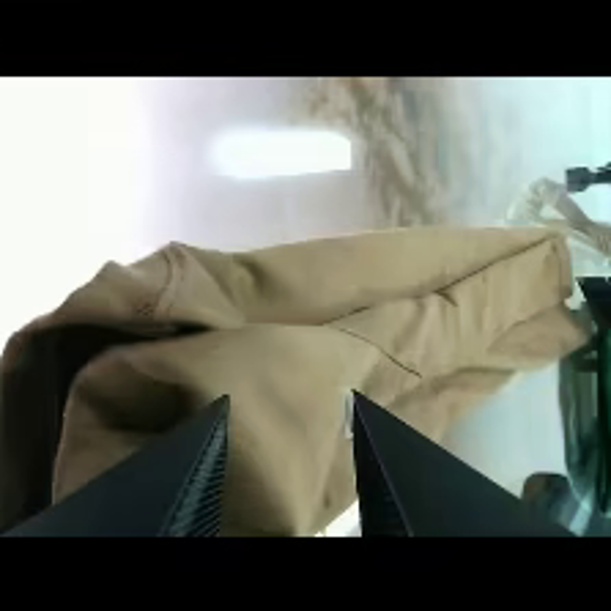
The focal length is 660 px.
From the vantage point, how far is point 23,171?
248mm

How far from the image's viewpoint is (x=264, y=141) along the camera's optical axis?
0.365 meters

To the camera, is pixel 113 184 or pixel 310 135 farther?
pixel 310 135

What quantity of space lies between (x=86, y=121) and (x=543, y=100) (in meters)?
0.626

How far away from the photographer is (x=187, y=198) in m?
0.318

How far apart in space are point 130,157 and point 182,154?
0.104 feet

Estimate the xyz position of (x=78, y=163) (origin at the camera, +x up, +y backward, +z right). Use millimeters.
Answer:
(58, -267, -93)

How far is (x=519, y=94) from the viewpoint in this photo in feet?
2.277

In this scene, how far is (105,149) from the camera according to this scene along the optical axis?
27.7cm

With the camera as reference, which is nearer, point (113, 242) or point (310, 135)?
point (113, 242)

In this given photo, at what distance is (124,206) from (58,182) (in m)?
0.033

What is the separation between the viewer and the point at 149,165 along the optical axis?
29.7 centimetres

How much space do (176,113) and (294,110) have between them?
3.80 inches

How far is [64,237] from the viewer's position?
0.262m

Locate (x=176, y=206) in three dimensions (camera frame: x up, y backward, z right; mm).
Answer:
(47, -312, -61)

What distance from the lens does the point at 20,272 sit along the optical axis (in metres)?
0.248

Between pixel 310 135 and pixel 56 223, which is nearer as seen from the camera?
pixel 56 223

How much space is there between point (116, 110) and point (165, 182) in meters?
0.039

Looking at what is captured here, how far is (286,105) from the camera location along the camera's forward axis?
38.0cm

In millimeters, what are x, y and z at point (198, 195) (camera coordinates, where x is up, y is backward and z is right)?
(54, -324, -53)

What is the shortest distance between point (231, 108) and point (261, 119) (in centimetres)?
2.4
